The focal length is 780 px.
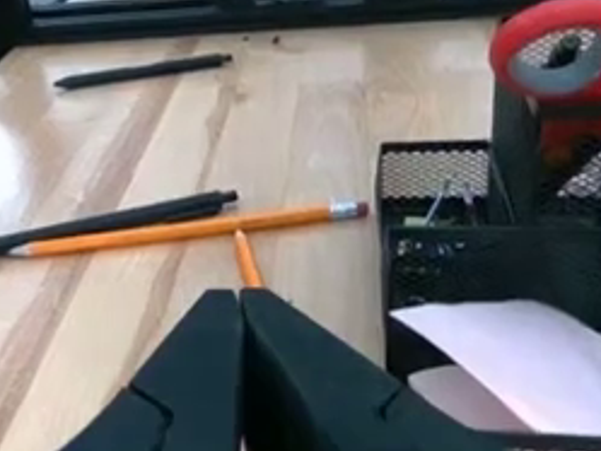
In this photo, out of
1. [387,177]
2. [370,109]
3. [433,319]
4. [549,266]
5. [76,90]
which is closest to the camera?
[433,319]

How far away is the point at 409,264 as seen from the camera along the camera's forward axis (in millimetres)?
321

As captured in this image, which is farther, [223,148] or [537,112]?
[223,148]

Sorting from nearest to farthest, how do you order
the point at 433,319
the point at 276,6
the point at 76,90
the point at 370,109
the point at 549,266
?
the point at 433,319
the point at 549,266
the point at 370,109
the point at 76,90
the point at 276,6

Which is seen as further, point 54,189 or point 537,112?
point 54,189

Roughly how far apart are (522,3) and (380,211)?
34.2 centimetres

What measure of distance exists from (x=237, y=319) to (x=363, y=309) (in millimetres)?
258

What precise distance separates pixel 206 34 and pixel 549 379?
1.633 ft

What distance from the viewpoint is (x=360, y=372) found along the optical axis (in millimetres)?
80

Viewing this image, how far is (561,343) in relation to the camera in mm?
276

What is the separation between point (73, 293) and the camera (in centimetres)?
36.2

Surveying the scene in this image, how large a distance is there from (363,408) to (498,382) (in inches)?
7.51

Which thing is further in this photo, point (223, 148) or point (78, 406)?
point (223, 148)

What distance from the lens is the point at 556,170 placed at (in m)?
0.31

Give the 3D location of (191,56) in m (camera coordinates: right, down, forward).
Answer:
(-0.090, -0.140, 0.641)

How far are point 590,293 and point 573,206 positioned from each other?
0.111 ft

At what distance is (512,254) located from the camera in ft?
1.03

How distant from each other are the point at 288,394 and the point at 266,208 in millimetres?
347

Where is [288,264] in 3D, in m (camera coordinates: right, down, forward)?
(-0.007, 0.018, 0.378)

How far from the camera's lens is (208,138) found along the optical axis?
0.50 m

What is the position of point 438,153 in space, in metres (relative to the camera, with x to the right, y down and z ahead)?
(0.064, -0.035, 0.391)

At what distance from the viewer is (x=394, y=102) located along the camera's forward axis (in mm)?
533

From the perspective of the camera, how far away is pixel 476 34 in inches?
25.11
